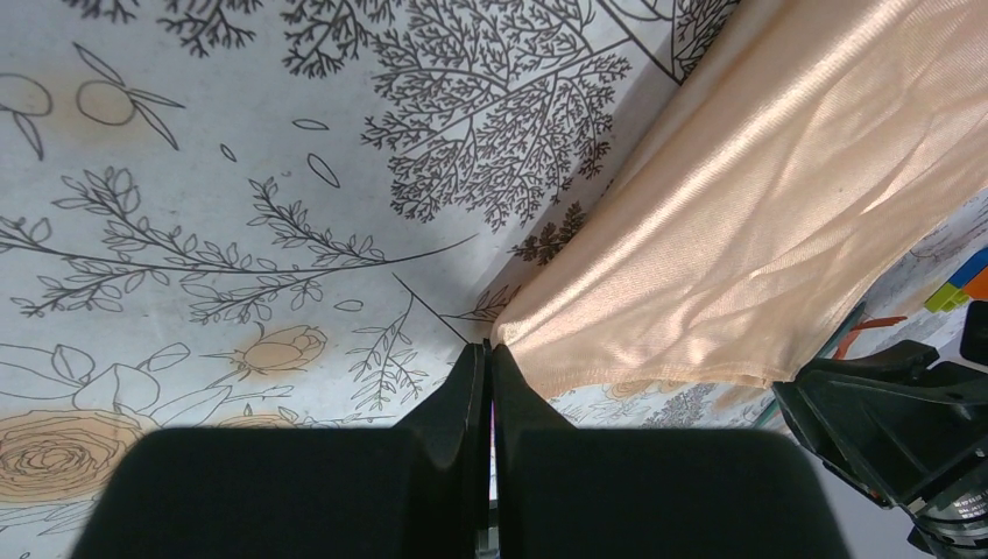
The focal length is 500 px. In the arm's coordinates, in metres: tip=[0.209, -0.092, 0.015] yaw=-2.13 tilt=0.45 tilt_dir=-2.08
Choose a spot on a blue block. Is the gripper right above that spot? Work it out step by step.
Blue block: pixel (955, 280)
Going straight down, the gripper lands at: (478, 329)
Offset right in the picture ≈ 0.393 m
Offset up in the picture ≈ -0.159 m (measured in the arm's xy plane; from this camera angle, the point appears above the landing spot)
Picture right, in the arm's axes = (cos(yaw), sin(yaw)) = (cos(-2.13), sin(-2.13)) = (-0.531, -0.848)
Picture up, in the arm's axes = (-sin(yaw), cos(yaw)) = (0.848, -0.531)
Move = offset right * picture right + offset up * picture up = 0.393 * (-0.531, -0.848) + (-0.159) * (0.848, -0.531) = (-0.344, -0.249) m
New position = tip + move = (0.209, -0.092) + (-0.344, -0.249) = (-0.135, -0.341) m
Distance to move = sqrt((-0.344)^2 + (-0.249)^2) = 0.425 m
Lined up (within 0.02 m)? 0.425 >= 0.02, so no
